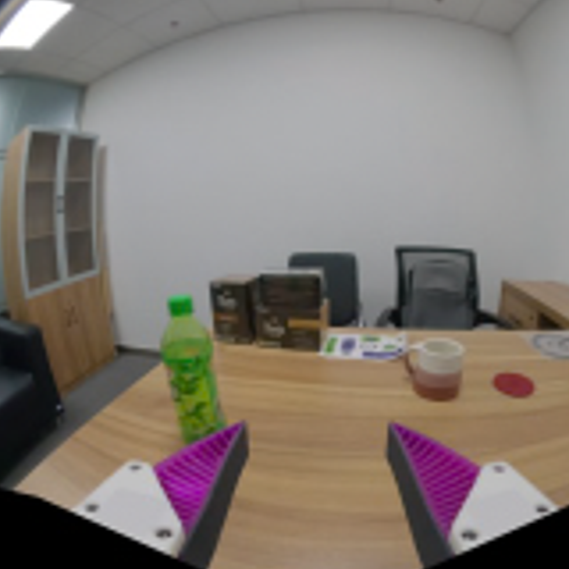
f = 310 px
Can you tell how far the cabinet seen at [58, 236] is from the camera? About 1764 mm.
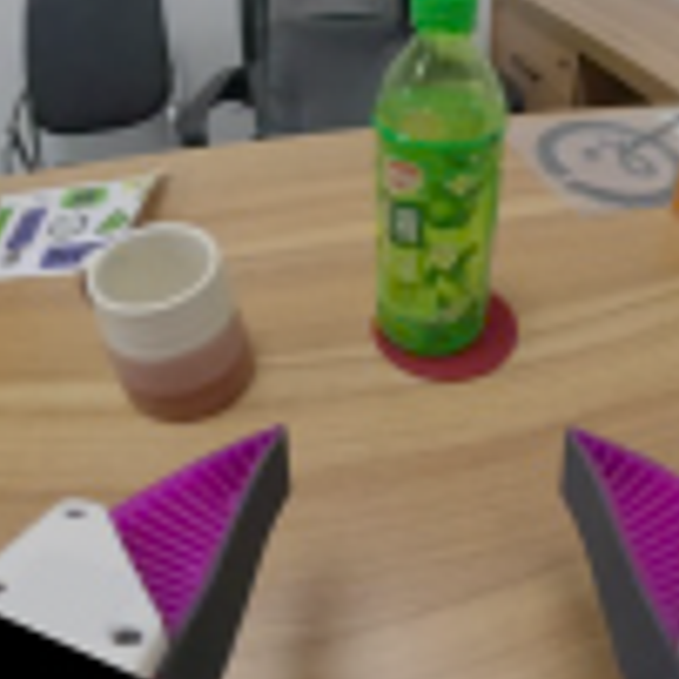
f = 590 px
Can you tell how far the spot at [326, 137] is from the camera? About 555 mm.
